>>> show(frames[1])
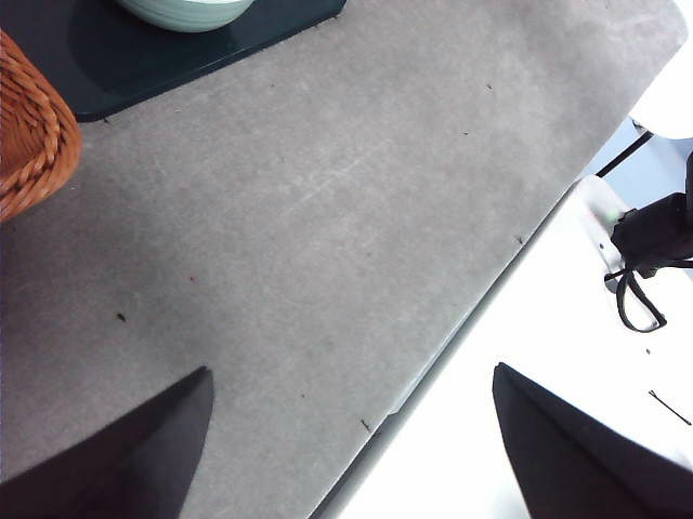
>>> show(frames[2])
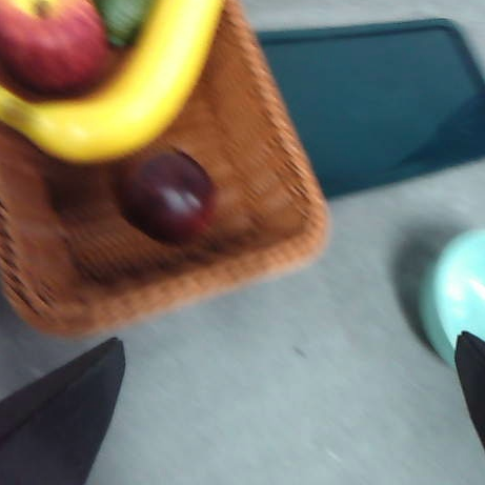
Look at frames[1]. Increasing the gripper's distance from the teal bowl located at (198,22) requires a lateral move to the right.
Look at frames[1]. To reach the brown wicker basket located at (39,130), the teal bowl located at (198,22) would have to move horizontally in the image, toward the left.
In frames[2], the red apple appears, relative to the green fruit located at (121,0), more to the left.
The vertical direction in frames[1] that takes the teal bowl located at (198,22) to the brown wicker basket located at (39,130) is down.
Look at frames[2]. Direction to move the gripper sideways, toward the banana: left.
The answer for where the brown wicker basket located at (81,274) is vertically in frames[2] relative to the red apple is down.
